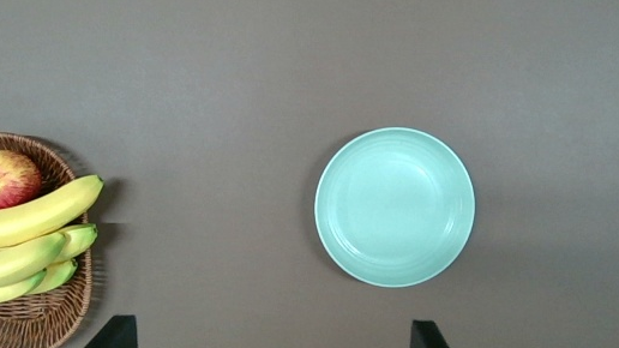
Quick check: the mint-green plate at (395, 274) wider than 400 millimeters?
No

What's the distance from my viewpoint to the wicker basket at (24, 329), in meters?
0.587 meters

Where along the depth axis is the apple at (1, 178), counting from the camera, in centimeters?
51.9 centimeters

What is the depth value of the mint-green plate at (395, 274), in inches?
23.2 inches

